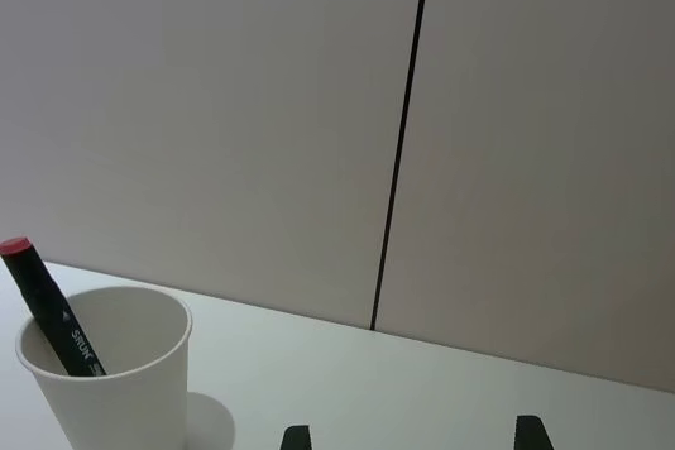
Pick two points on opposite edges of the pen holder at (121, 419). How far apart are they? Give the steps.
True size: about 8.2 cm
Edges: (58, 420), (187, 343)
Size in the image = sqrt((187 - 58)^2 + (420 - 343)^2) = 150 px
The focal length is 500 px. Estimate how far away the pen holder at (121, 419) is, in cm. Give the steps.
Distance = focal length * true size / size in the image = 500 * 8.2 / 150 = 27.3 cm
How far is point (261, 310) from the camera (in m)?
0.508
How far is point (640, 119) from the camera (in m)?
0.360
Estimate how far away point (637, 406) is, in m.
0.477
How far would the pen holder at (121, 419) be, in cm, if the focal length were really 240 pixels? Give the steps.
Distance = focal length * true size / size in the image = 240 * 8.2 / 150 = 13.1 cm
